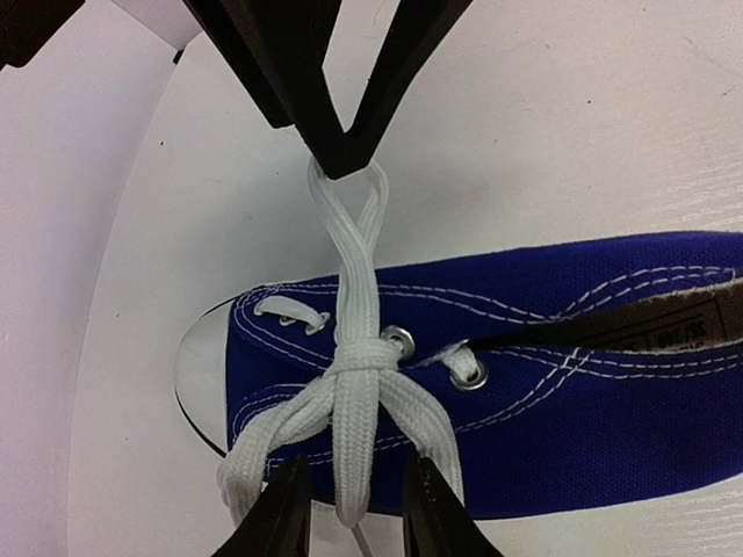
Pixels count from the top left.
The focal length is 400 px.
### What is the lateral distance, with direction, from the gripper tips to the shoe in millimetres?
right by 55

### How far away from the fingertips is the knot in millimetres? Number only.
33

